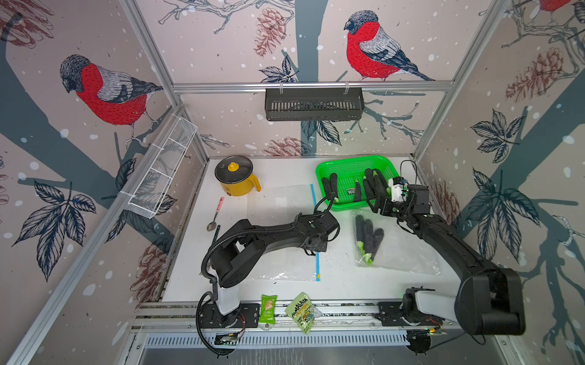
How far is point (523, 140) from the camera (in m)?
0.63
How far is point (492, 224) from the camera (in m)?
0.76
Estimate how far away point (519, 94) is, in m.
0.64
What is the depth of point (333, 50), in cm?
87.2
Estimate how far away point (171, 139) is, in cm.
85.3
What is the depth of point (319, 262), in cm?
86.7
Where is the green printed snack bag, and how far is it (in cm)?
(301, 308), 75.1 cm
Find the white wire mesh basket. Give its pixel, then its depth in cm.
(152, 187), 82.8 cm
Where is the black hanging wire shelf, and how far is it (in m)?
(298, 105), 1.083 m
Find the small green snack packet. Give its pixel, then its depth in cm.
(267, 315), 73.5 cm
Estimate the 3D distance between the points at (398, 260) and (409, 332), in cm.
22.2
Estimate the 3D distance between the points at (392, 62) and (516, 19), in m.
0.36
